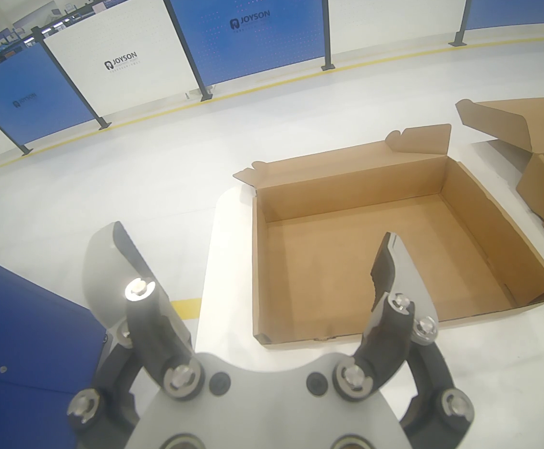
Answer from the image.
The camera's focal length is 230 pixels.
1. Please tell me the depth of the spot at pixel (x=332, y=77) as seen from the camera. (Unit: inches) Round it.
98 inches
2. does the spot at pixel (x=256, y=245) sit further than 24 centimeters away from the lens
yes
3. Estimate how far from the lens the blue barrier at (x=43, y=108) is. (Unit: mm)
2738 millimeters
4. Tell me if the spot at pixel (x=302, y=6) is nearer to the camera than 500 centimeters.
yes
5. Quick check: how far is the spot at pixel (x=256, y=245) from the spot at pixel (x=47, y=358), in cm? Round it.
103 centimeters
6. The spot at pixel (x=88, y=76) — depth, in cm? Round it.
252 centimeters
